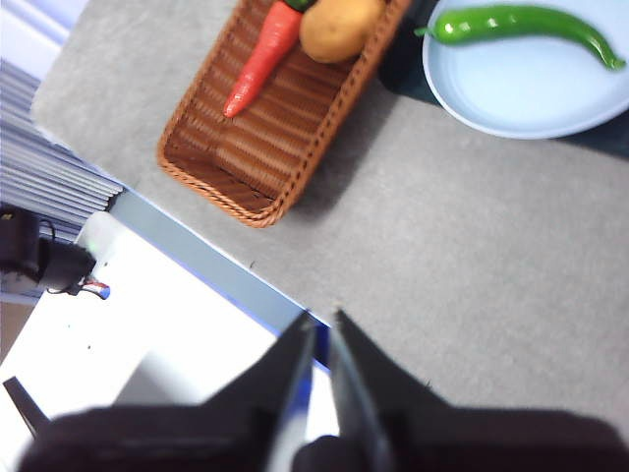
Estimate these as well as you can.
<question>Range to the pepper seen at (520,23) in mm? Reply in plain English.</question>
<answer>386 mm.</answer>
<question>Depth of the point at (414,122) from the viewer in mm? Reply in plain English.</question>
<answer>Around 437 mm.</answer>
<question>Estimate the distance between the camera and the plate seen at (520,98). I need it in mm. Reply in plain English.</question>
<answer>It's 394 mm away.</answer>
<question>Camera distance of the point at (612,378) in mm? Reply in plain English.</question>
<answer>About 323 mm from the camera.</answer>
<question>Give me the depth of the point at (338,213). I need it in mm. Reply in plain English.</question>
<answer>Roughly 448 mm.</answer>
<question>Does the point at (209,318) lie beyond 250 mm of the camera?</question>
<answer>yes</answer>
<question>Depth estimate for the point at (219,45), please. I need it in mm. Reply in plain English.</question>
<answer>Depth: 495 mm.</answer>
